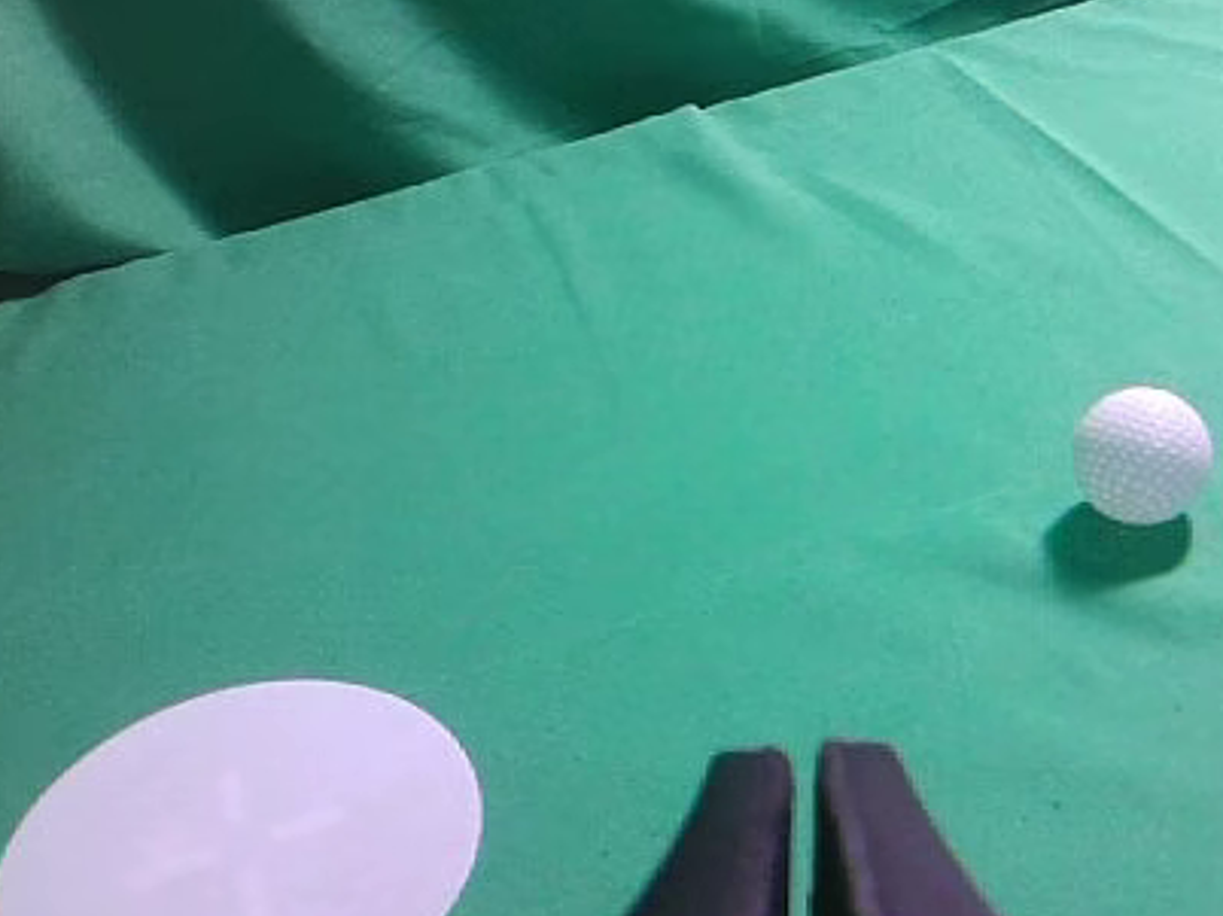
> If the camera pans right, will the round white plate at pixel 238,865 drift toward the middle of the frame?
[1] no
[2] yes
[1] no
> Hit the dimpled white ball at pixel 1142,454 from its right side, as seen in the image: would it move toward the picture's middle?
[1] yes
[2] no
[1] yes
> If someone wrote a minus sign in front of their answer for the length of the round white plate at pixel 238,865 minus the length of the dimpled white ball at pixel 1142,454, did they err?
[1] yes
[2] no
[1] yes
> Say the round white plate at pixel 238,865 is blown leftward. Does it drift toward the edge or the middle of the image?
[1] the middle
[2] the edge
[2] the edge
